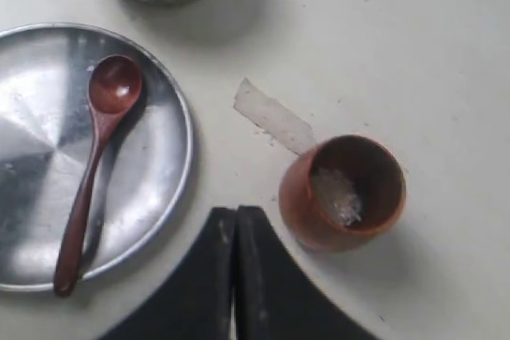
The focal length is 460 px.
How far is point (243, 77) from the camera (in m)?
0.394
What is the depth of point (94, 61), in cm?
37.3
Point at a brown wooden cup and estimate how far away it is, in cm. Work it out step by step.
Position in the image: (365, 161)
Endpoints: (284, 222), (399, 165)
Size in the image = sqrt((399 - 284)**2 + (222 - 165)**2) = 128 px
True size ~ 8.6 cm
Depth = focal length * true size / size in the image = 460 * 8.6 / 128 = 30.9 cm
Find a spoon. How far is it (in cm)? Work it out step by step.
Position in the image: (115, 81)
Endpoints: (57, 261), (125, 56)
Size in the image = sqrt((125 - 57)**2 + (261 - 56)**2) = 216 px
True size ~ 15.9 cm
Depth = focal length * true size / size in the image = 460 * 15.9 / 216 = 33.9 cm
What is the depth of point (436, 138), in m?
0.403
